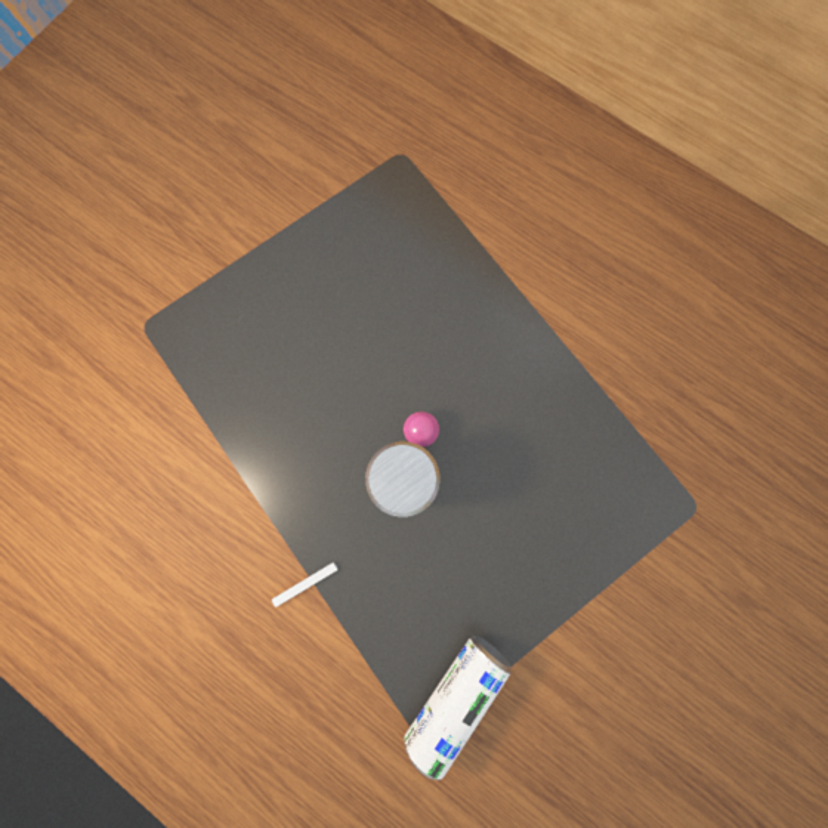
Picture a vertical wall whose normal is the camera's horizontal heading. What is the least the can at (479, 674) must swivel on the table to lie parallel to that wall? 54°.
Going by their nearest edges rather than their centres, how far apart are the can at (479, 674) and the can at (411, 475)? 156 mm.
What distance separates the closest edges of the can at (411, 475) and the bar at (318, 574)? 95 mm.
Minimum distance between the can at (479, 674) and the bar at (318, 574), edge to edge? 168 mm.
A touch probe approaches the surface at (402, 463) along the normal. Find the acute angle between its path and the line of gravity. 0°.
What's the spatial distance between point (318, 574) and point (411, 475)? 192 mm.
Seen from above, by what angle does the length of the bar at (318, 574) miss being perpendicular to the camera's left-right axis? 60°.
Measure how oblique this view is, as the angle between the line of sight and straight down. 9°.
